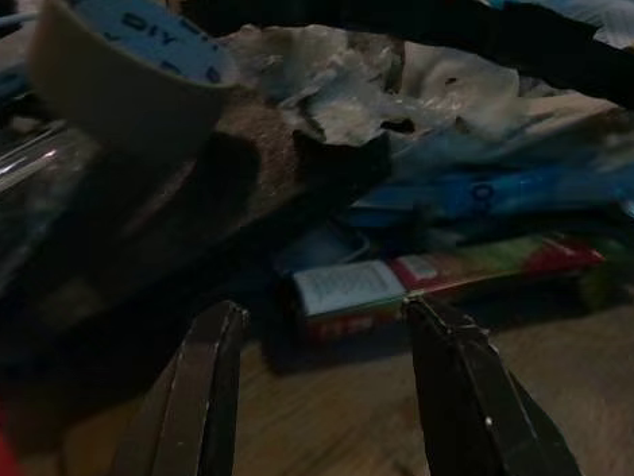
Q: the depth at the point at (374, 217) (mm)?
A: 289 millimetres.
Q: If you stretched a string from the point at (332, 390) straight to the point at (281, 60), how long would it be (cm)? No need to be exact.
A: 18 centimetres.
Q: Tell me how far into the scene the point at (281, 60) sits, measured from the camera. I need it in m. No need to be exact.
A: 0.30 metres.
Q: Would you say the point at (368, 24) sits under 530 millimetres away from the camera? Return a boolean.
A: True
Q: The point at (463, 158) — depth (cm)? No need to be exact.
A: 28 centimetres.
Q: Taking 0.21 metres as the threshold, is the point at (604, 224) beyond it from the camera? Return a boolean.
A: True
